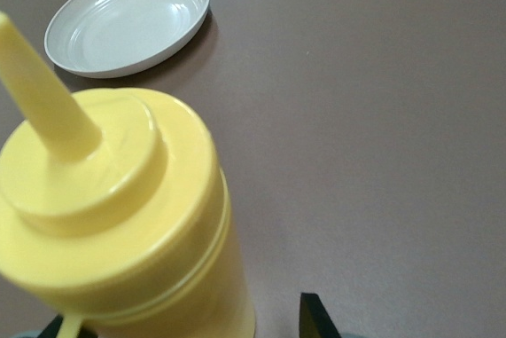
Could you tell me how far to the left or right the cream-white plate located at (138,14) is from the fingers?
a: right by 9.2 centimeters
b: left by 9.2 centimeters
b: left by 9.2 centimeters
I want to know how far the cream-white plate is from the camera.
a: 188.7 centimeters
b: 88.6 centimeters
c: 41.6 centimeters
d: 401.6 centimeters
c: 41.6 centimeters
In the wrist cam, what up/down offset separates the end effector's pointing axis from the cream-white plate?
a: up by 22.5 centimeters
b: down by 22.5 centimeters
a: up by 22.5 centimeters
